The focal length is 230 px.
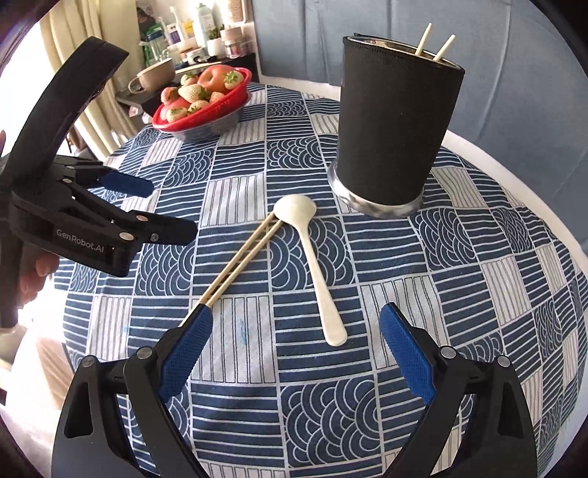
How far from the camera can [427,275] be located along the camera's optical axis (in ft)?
0.598

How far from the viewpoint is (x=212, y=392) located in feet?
0.463

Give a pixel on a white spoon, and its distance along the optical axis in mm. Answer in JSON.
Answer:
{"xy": [311, 257], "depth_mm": 193}

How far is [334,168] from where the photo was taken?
0.809 ft

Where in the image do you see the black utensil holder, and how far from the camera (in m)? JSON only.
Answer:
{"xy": [395, 121], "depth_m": 0.139}

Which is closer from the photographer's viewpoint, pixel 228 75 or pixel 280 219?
pixel 280 219

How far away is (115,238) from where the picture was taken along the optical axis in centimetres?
7.7

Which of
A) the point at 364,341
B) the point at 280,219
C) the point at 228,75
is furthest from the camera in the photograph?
the point at 228,75

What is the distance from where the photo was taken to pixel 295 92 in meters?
0.403

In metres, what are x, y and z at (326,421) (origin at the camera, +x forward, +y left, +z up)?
(0.127, -0.024, -0.129)

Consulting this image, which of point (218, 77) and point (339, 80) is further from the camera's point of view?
point (339, 80)

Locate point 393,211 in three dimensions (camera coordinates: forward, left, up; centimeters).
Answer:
(21.5, -10.3, 3.3)

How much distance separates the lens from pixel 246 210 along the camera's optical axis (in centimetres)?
23.3

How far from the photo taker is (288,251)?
20.4 cm

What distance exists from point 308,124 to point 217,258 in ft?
0.828

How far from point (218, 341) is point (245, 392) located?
0.155 ft

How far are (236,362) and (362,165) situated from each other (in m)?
0.198

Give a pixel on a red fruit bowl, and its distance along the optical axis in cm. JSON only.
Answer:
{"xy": [200, 107], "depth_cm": 25.0}

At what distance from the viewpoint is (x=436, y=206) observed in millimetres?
220

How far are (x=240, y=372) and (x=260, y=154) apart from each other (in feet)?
0.832
